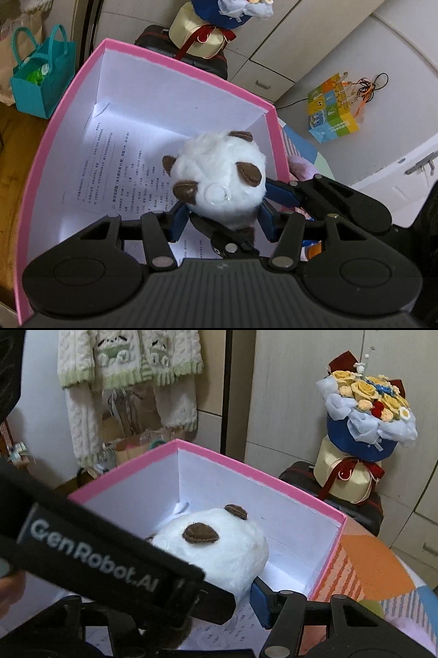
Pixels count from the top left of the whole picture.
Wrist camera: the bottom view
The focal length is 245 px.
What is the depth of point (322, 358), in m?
0.55
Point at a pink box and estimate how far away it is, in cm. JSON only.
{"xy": [295, 491], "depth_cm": 20.8}
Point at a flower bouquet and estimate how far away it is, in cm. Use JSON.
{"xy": [368, 407], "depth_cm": 38.1}
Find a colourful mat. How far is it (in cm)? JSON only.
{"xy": [374, 568], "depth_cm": 29.0}
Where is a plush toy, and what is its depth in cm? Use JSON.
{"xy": [221, 551], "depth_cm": 12.0}
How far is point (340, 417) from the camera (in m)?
0.42
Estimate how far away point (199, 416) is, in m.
1.09
